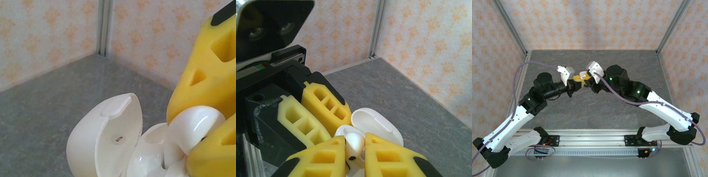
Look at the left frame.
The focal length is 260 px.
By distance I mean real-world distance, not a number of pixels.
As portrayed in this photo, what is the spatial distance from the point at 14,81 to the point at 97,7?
0.36m

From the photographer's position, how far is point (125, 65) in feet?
3.18

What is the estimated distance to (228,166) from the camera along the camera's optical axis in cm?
6.4

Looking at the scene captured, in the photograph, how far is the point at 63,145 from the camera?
0.59 metres

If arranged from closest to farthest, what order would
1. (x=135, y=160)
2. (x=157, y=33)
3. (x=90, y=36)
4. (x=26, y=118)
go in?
(x=135, y=160)
(x=26, y=118)
(x=157, y=33)
(x=90, y=36)

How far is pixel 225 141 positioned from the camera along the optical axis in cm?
6.5

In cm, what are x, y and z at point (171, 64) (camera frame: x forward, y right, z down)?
(84.5, 17.4, -7.9)

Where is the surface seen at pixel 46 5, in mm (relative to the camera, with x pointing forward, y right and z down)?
(742, -191, -223)

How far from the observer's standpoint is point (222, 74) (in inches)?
2.91

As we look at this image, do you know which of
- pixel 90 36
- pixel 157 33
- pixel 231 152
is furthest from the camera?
pixel 90 36

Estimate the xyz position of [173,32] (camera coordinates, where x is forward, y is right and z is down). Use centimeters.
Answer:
(79.5, 17.2, -17.3)

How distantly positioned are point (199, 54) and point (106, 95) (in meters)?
0.68

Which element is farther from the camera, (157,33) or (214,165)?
(157,33)

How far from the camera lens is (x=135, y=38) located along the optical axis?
896mm

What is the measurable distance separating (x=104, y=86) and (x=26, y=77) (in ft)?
0.71

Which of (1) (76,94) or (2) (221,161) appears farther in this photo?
(1) (76,94)

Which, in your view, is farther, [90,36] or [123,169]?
[90,36]

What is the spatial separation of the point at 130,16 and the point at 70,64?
25.1cm

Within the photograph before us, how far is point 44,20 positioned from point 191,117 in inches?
29.50

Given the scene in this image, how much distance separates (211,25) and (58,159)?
519 mm

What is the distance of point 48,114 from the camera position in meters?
0.66

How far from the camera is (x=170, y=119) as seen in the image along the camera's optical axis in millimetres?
79

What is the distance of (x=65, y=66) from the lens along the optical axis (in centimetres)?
86.2
